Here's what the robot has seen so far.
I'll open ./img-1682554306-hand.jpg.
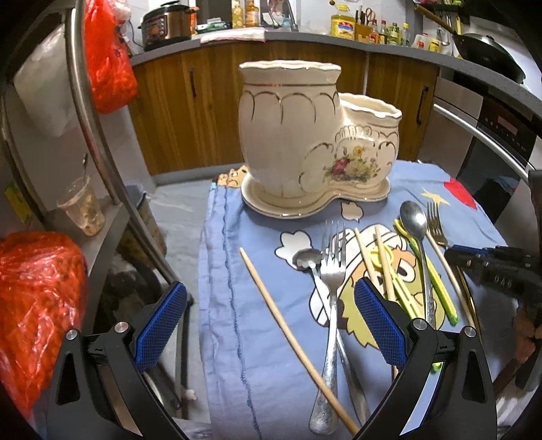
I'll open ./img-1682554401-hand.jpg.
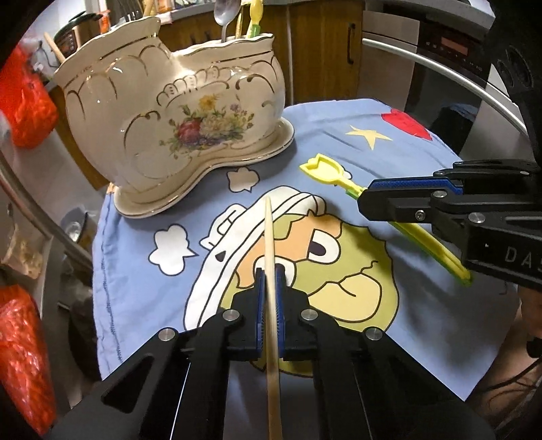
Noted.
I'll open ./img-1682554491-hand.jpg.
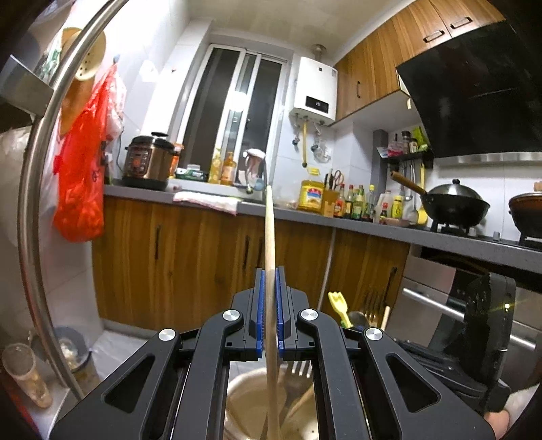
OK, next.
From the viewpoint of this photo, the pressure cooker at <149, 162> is 0.843 metres away.
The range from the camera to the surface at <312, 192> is 1.374 metres.
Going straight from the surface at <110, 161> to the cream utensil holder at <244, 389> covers 1.073 metres.
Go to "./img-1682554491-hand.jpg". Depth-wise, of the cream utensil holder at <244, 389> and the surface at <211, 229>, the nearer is the cream utensil holder at <244, 389>.
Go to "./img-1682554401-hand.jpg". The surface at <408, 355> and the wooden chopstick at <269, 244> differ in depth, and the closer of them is the surface at <408, 355>.
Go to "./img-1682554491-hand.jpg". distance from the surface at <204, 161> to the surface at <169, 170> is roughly 0.511 metres
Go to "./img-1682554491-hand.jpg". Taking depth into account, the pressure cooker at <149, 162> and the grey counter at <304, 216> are 0.786 metres apart.
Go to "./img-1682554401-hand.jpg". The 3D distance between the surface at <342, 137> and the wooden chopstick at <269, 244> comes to 0.151 metres.
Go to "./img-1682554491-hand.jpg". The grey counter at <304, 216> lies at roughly 0.960 metres from the camera.
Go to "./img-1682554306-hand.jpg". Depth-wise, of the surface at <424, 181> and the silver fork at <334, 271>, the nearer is the silver fork at <334, 271>.
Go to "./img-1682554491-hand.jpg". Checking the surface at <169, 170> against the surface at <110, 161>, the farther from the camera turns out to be the surface at <169, 170>.
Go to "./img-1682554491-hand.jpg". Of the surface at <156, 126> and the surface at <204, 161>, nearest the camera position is the surface at <156, 126>.
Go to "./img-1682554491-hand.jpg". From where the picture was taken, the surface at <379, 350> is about 0.053 metres away.
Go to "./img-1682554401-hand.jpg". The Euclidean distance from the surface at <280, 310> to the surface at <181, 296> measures 0.075 metres.
